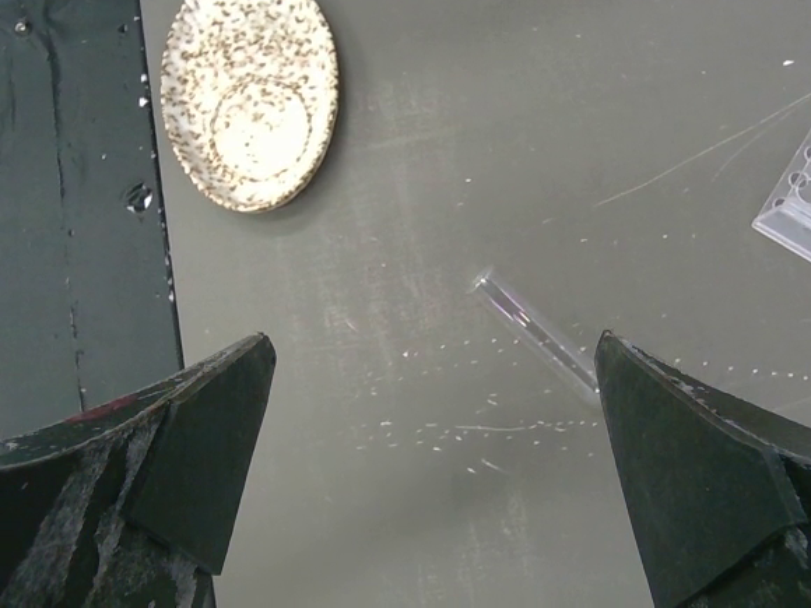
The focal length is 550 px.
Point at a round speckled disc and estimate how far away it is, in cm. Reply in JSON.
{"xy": [249, 69], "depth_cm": 35.0}
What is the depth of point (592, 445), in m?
0.309
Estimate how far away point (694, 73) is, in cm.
33.9
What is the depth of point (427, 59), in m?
0.350
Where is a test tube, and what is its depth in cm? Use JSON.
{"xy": [536, 331], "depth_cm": 32.0}
